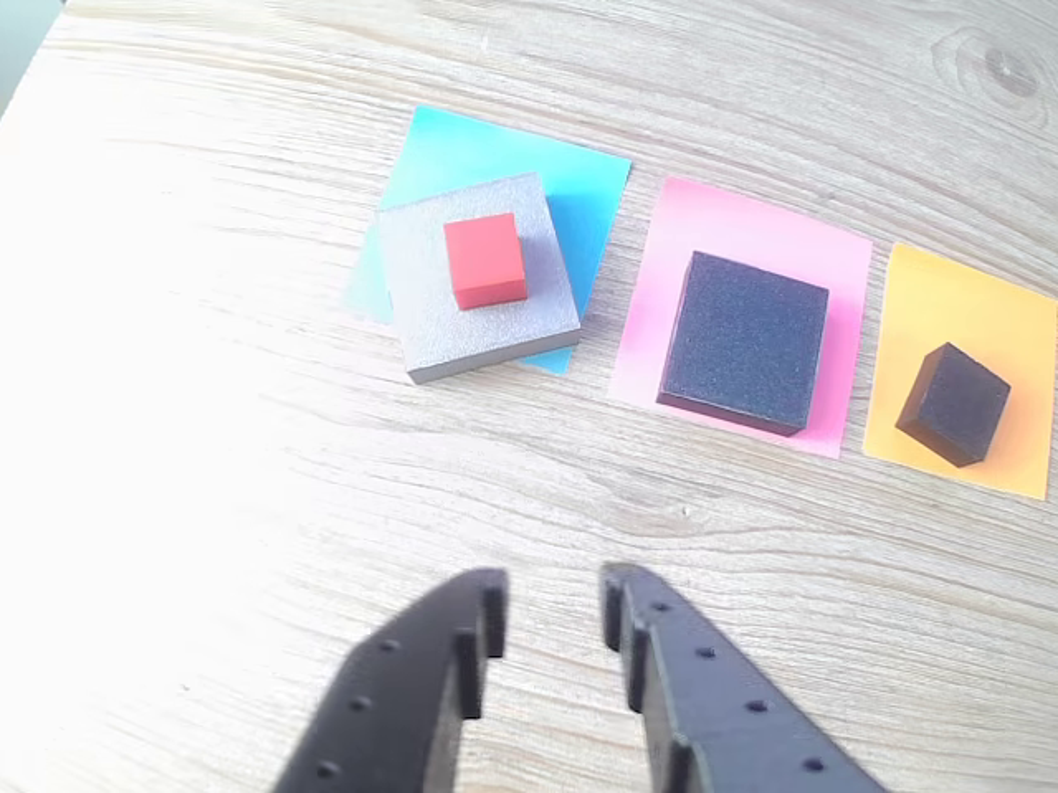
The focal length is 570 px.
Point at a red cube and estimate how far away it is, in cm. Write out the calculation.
Position in the image: (486, 258)
Edges: (450, 267), (522, 255)
Size in the image = sqrt((522 - 450)**2 + (267 - 255)**2) = 73 px
True size ~ 3.9 cm
Depth = focal length * true size / size in the image = 570 * 3.9 / 73 = 30.5 cm
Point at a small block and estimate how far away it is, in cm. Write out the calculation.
Position in the image: (953, 403)
Edges: (936, 452), (975, 361)
Size in the image = sqrt((975 - 936)**2 + (452 - 361)**2) = 99 px
True size ~ 5.7 cm
Depth = focal length * true size / size in the image = 570 * 5.7 / 99 = 32.8 cm
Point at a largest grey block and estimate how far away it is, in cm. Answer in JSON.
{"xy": [478, 324], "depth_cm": 31.8}
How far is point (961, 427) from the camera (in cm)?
31.8
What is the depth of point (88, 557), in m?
0.31
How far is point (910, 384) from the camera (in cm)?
34.0
